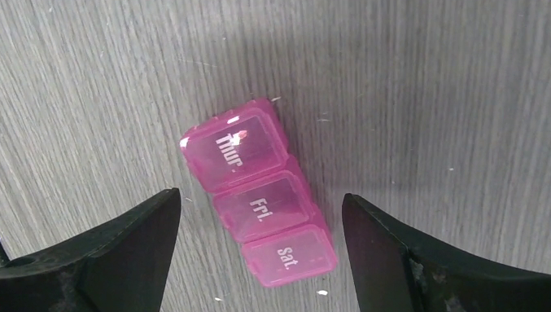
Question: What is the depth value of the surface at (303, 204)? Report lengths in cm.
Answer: 14.9

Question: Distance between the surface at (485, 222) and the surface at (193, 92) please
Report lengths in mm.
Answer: 151

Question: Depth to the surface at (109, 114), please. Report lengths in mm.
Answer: 163

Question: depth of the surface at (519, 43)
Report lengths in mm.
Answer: 137

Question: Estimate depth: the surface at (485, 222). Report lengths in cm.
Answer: 17.1

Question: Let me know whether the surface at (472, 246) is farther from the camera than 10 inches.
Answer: no

